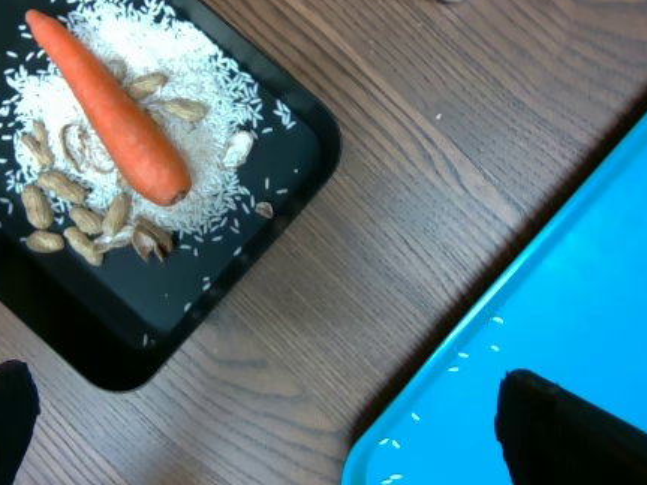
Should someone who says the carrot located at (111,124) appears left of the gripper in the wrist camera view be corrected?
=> No
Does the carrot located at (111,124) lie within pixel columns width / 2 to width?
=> No
